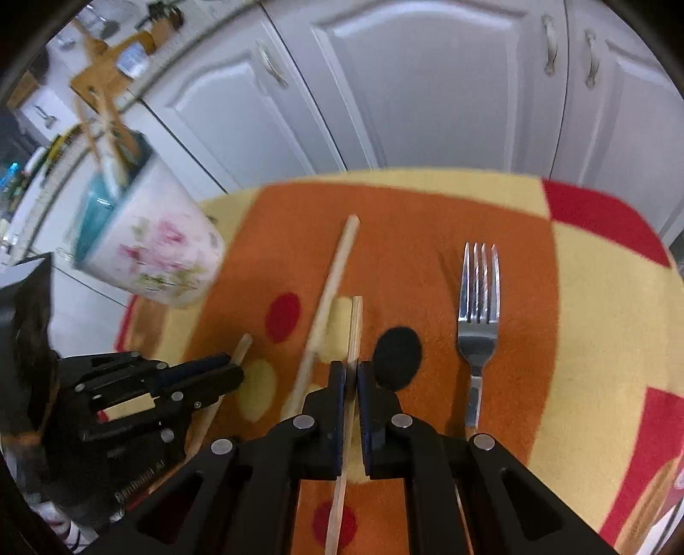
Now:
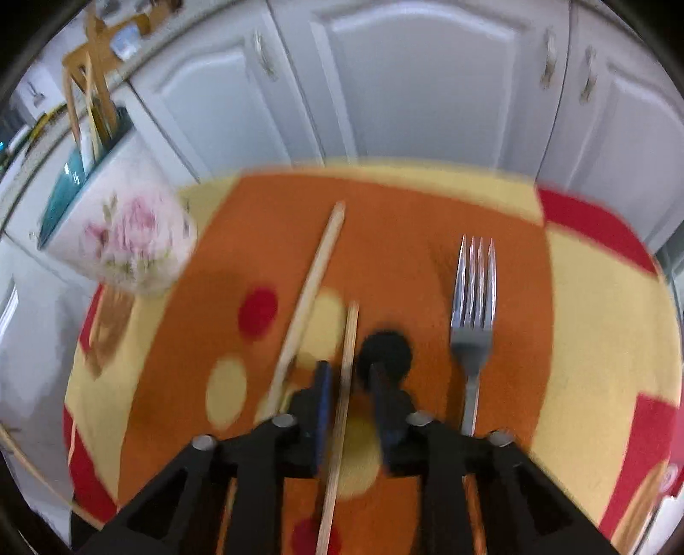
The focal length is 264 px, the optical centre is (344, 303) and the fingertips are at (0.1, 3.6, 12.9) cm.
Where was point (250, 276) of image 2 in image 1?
[275, 283]
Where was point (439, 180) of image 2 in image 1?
[447, 181]
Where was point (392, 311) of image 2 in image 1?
[404, 311]
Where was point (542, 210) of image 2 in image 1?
[548, 204]
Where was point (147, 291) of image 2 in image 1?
[180, 301]
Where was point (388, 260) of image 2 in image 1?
[400, 262]
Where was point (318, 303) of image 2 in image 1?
[337, 306]
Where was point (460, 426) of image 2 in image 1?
[464, 422]
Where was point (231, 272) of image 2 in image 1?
[257, 280]
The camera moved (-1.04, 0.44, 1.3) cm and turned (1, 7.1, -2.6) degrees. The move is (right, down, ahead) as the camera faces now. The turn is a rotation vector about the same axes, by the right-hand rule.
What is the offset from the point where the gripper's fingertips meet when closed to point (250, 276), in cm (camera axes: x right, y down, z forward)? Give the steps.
Same point in image 1: (275, 283)
Lens distortion: too large to triangulate
Estimated depth ≈ 16.7 cm
Right of the camera ≈ -6.2 cm
Down from the camera ≈ -1.8 cm
Offset = (right, down, depth) − fingertips = (-6.2, -1.8, 16.7) − (0.1, 3.6, 12.9) = (-6.3, -5.4, 3.8) cm
If I closed now, would that point be between the fingertips? no
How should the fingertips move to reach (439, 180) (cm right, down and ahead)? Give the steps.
Same point in image 1: (447, 181)
Lens distortion: too large to triangulate
Estimated depth ≈ 16.8 cm
Right of the camera ≈ 6.9 cm
Down from the camera ≈ -8.9 cm
Offset = (right, down, depth) − fingertips = (6.9, -8.9, 16.8) − (0.1, 3.6, 12.9) = (6.8, -12.5, 3.9) cm
If I closed now, would that point be between the fingertips? no
